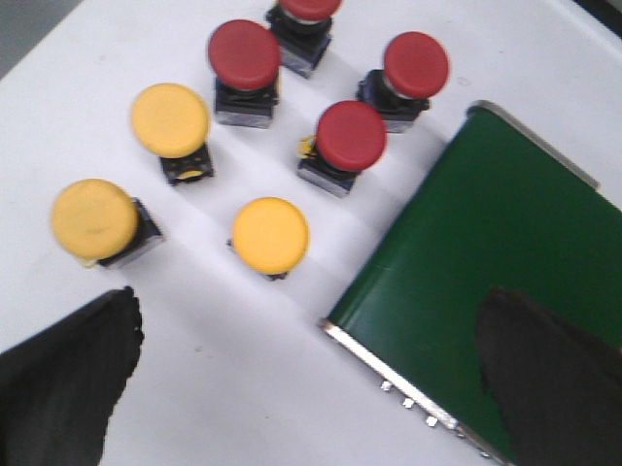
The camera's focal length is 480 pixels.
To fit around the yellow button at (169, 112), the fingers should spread 4 centimeters.
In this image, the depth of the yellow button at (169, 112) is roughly 24 centimeters.
